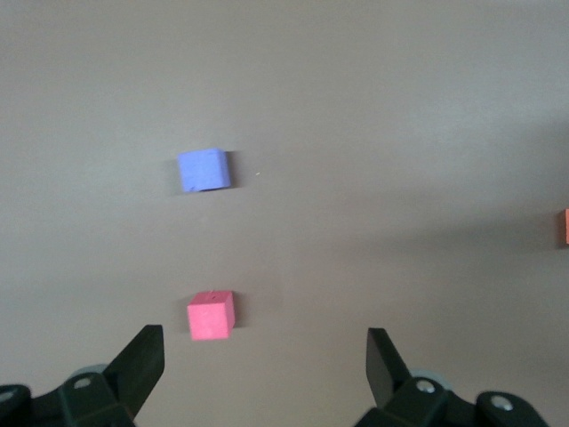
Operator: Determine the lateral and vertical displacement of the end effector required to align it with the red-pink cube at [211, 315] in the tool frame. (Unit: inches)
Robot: You'd move 4.4 inches left and 5.0 inches down.
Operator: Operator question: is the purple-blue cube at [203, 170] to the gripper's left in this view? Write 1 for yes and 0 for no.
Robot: 1
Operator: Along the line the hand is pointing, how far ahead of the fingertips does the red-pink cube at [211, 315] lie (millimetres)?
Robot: I'd say 371 millimetres.
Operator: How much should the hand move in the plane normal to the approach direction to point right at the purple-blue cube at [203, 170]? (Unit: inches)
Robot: It's 4.6 inches left and 4.0 inches up.
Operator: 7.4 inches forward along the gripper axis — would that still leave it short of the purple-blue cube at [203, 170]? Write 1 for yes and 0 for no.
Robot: 1
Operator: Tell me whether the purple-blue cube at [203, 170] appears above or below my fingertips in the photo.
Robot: In the photo, the purple-blue cube at [203, 170] is above the fingertips.
